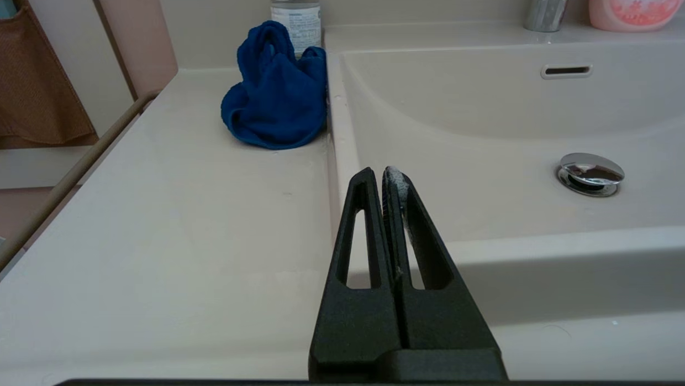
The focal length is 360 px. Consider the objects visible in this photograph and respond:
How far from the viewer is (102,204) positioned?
298 millimetres

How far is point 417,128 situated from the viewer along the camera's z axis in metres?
0.466

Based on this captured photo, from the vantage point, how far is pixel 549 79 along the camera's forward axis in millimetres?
453

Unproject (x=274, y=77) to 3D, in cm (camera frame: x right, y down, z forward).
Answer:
(-6.8, -11.6, 35.9)

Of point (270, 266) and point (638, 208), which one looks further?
point (638, 208)

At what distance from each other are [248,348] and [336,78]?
0.869 feet

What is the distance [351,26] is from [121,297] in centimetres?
45.6

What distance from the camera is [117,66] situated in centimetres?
54.7

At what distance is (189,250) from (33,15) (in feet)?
1.591

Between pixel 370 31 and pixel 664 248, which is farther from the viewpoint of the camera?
pixel 370 31

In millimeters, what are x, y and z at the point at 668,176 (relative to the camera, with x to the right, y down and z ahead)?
(373, -19, 401)

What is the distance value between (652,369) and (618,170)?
0.927 feet

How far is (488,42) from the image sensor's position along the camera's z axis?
45.4 centimetres

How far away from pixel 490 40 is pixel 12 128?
0.735 m

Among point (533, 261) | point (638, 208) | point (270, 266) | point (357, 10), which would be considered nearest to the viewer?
point (533, 261)

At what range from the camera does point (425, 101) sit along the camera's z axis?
45.8 centimetres

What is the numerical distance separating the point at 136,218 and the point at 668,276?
35.5 centimetres

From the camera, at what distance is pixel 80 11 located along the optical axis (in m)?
0.498

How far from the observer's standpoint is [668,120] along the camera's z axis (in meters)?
0.464

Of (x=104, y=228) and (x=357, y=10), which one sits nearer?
(x=104, y=228)

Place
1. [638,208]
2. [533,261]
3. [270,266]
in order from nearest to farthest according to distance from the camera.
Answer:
[533,261], [270,266], [638,208]

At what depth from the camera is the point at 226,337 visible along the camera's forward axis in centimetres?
20.4

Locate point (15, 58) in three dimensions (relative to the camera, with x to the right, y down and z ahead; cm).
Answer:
(-44.9, -18.5, 49.5)
